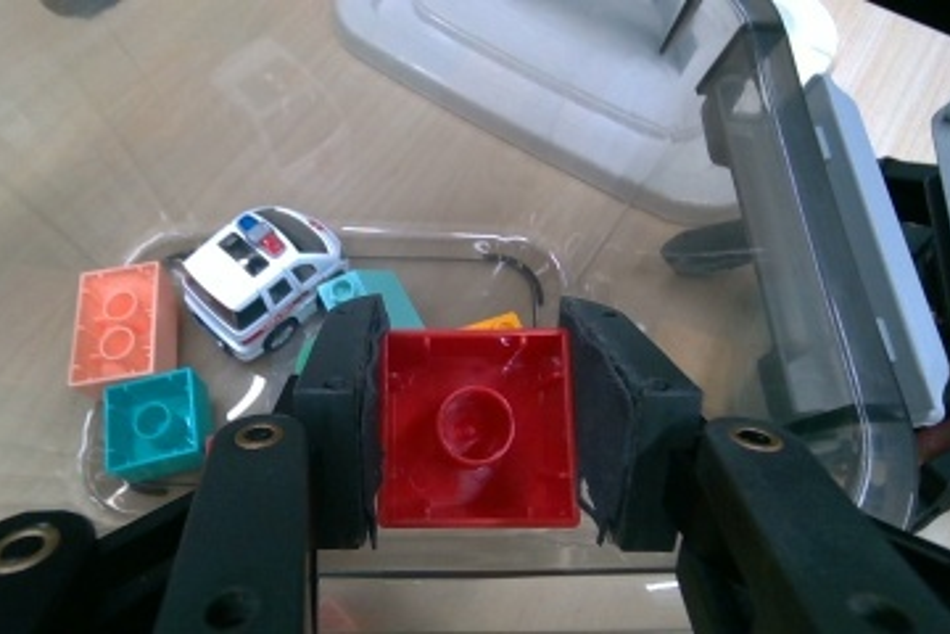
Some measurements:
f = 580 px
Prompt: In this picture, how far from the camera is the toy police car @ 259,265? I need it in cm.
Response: Looks like 20.7 centimetres.

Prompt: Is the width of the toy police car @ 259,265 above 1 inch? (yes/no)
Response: yes

